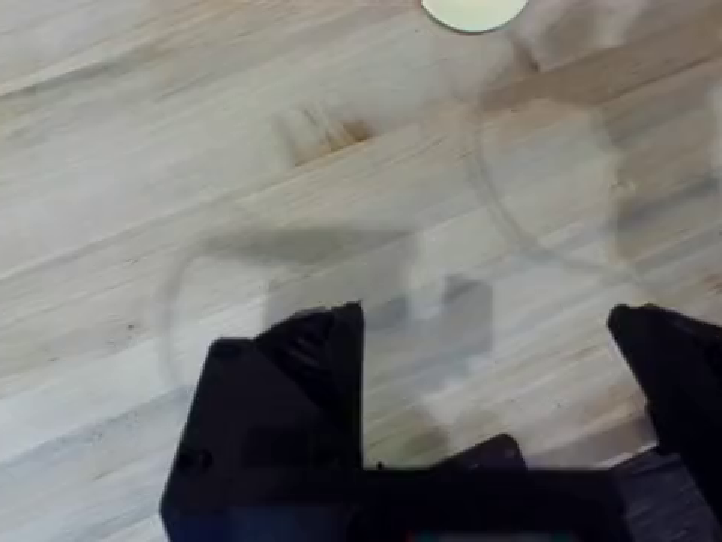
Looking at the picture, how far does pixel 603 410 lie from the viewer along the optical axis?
50.2 cm

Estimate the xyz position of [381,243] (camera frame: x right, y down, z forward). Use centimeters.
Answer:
(1.8, -2.4, 48.0)

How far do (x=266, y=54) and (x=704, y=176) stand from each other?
0.415m

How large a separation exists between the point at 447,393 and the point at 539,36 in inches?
13.01

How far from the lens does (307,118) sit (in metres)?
0.473

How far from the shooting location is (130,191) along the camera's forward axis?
45.8 centimetres

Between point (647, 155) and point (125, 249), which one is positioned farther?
point (647, 155)

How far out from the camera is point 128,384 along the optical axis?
0.458m

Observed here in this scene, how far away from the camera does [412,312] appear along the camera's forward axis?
0.483 meters

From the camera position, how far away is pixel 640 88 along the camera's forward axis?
19.87 inches

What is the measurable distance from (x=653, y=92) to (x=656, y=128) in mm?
33

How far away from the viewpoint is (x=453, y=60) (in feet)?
1.596

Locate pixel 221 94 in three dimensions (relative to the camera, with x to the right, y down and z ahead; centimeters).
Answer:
(-11.8, -15.0, 46.6)

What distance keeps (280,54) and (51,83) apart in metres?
0.188

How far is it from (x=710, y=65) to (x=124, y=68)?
527 mm

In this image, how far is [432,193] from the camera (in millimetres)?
485

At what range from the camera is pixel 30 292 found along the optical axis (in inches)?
17.73

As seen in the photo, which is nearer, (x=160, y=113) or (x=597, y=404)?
(x=160, y=113)

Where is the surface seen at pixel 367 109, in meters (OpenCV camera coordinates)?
(0.006, -0.141, 0.479)

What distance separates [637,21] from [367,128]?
0.270 metres

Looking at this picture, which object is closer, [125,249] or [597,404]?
[125,249]
